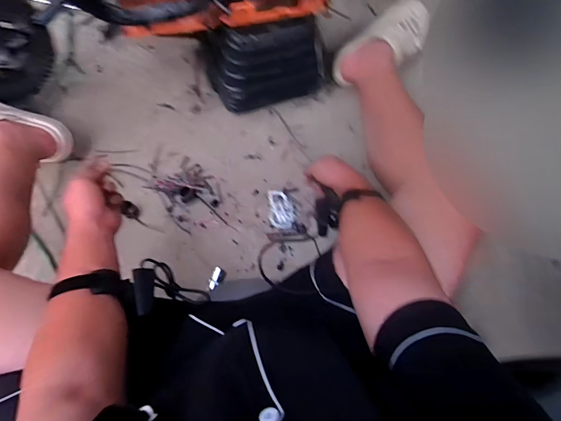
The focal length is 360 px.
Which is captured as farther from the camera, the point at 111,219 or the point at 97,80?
the point at 97,80

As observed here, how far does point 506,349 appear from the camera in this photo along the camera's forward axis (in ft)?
3.232

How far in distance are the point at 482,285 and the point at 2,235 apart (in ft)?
3.609

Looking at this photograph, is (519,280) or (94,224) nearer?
(94,224)

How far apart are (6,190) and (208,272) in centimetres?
41.4

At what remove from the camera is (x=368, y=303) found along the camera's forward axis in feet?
1.355

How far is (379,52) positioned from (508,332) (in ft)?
2.689

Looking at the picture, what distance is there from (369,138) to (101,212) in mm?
564

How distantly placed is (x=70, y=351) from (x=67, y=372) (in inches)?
0.83

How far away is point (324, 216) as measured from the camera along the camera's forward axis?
0.610 metres

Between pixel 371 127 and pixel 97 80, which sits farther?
pixel 97 80

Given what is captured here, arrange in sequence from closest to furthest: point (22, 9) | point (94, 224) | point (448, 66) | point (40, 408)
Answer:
point (40, 408)
point (94, 224)
point (22, 9)
point (448, 66)

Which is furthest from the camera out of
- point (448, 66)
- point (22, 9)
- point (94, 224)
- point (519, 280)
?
point (448, 66)

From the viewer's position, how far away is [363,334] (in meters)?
0.419

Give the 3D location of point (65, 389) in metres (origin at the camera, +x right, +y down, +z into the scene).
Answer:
(-0.207, 0.173, 0.344)

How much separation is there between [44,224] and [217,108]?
51.3 cm

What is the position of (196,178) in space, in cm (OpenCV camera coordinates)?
(-21.0, -8.0, 88.9)

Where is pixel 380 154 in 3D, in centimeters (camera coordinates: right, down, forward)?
(21.4, -12.0, 76.2)

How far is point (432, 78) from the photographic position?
3.574ft

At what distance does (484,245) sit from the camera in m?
0.921

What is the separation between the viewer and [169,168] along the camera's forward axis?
0.943 m

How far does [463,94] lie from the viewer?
0.936m

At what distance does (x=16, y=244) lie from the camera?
59.2cm
